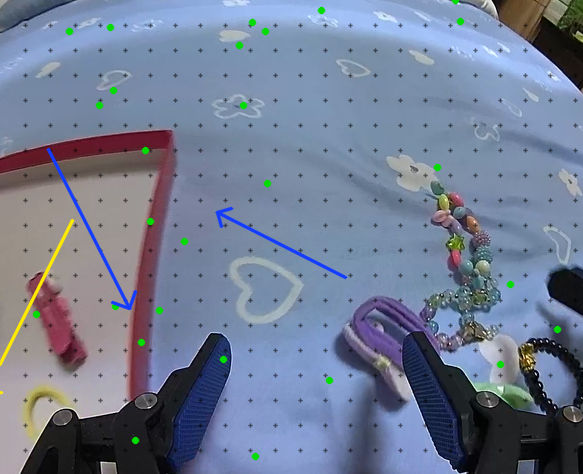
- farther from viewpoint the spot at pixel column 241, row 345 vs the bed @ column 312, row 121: the bed @ column 312, row 121
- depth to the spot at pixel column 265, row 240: 17.4 cm
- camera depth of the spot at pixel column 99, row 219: 16.9 cm
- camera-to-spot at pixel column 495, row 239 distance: 19.4 cm
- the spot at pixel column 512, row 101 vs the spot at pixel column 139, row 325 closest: the spot at pixel column 139, row 325
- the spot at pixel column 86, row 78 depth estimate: 25.4 cm
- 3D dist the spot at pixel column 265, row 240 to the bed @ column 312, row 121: 11.4 cm
